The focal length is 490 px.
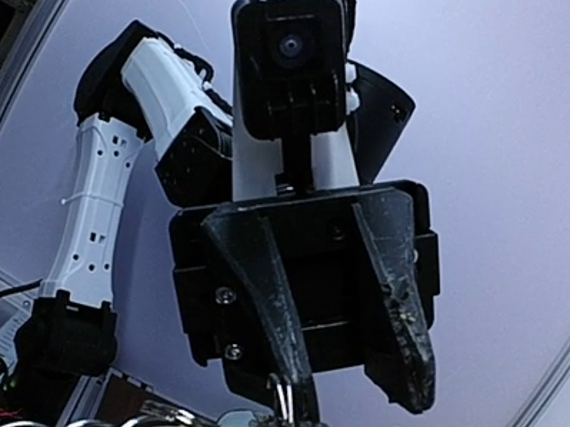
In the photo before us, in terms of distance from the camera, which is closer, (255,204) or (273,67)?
(273,67)

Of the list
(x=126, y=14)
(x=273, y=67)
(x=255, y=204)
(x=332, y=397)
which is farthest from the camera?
(x=332, y=397)

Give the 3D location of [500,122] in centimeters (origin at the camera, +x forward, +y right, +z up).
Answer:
(67.1, 32.5, 13.4)

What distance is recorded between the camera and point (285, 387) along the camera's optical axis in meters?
0.102

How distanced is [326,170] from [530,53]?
0.634m

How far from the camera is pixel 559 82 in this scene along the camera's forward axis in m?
0.669

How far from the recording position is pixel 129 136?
48.3cm

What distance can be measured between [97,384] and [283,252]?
0.507 meters

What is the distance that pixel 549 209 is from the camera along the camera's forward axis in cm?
71.4

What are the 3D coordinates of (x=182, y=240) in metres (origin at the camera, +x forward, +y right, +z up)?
(0.176, -0.038, -0.010)

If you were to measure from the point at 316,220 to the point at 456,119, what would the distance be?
564 mm

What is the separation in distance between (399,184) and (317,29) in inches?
2.92

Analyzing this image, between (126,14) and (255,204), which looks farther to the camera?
(126,14)

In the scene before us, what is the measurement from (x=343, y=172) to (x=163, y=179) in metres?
0.153

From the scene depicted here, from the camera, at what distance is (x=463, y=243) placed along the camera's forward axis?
705mm

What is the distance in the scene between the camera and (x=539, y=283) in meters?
0.741

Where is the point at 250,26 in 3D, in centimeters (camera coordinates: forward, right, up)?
(13.9, -1.0, 5.7)

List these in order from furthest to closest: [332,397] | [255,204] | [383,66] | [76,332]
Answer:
[332,397]
[383,66]
[76,332]
[255,204]

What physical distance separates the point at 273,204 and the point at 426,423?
2.459 feet

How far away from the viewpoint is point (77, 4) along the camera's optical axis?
22.38 inches

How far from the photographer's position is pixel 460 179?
26.87 inches

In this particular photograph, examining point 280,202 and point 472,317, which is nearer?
point 280,202

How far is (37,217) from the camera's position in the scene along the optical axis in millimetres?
621
